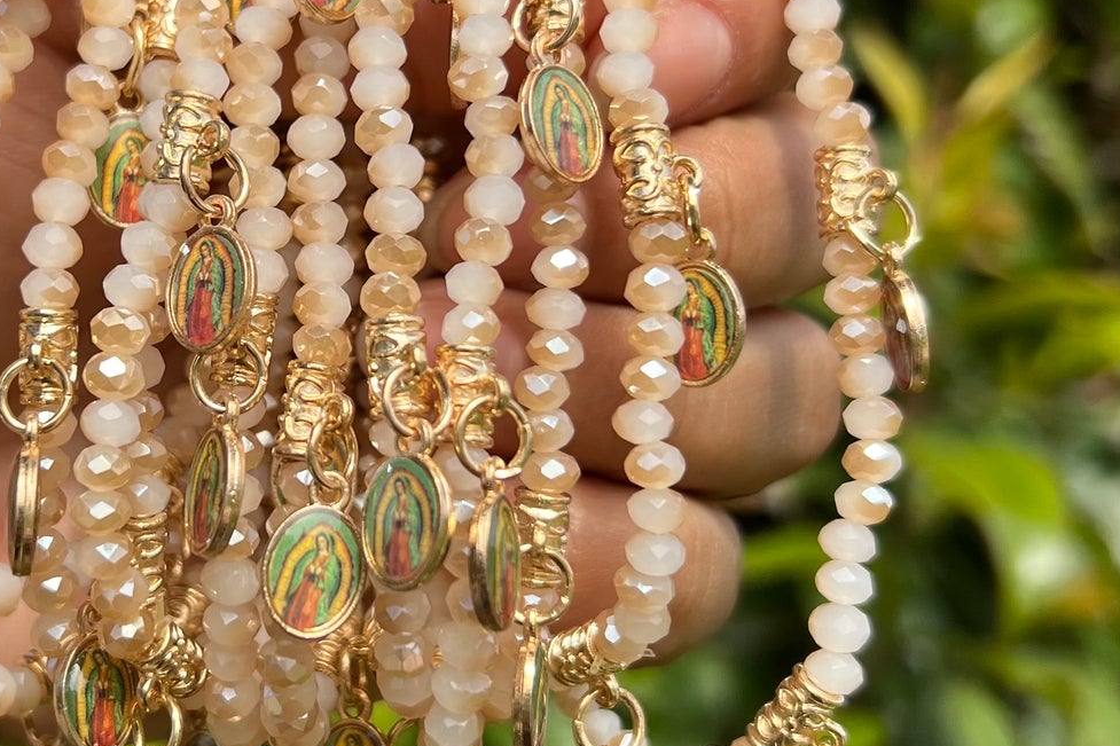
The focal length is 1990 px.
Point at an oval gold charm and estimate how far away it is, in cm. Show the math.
Position in the image: (903, 328)
Edges: (891, 261), (913, 390)
Span in the image = sqrt((913 - 891)^2 + (390 - 261)^2) = 131 px
Physical span ≈ 1.0 cm
Depth = focal length * physical span / span in the image = 1990 * 1.0 / 131 = 15.2 cm
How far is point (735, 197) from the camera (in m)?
0.164
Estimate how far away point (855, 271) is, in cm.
15.6
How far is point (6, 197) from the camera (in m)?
0.172
